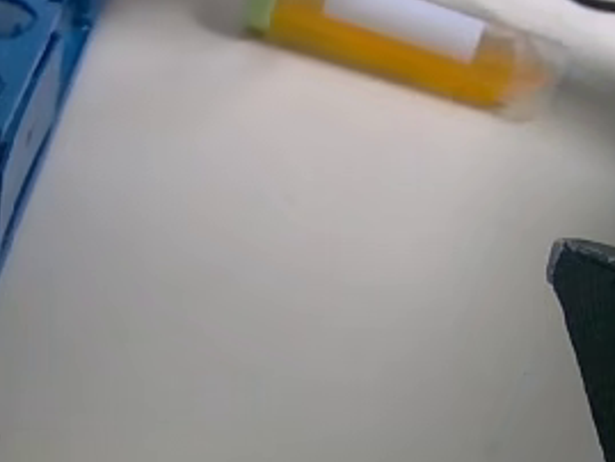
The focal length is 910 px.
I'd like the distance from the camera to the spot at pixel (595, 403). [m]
0.099m.
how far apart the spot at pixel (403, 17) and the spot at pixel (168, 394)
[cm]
18.9cm.
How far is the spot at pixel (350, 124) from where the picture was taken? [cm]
30.5cm.
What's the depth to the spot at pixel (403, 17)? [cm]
33.1cm.
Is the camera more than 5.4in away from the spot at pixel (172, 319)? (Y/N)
Y.
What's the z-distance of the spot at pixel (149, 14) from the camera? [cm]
33.1cm.
